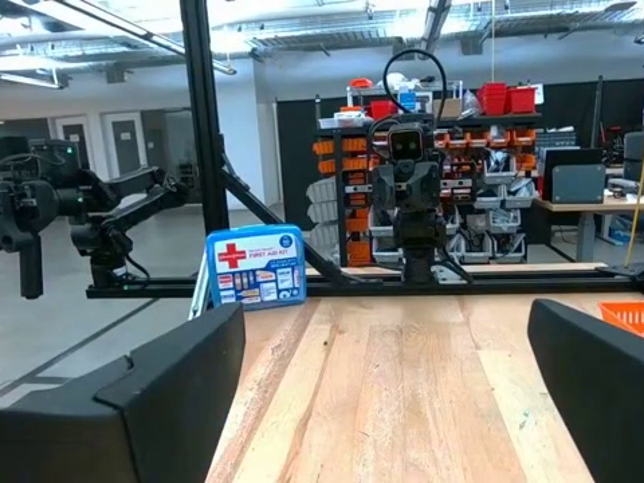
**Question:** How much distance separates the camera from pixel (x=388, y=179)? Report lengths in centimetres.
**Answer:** 55.6 cm

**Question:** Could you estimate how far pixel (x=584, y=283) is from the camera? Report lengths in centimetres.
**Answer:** 71.1 cm

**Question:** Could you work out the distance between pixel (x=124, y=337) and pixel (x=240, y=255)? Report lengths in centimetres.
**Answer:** 266.5 cm

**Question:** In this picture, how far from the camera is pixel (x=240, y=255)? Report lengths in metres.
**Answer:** 0.714 m

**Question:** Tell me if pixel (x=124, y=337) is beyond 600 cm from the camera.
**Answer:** no

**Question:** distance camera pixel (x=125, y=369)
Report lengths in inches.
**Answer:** 2.8 in

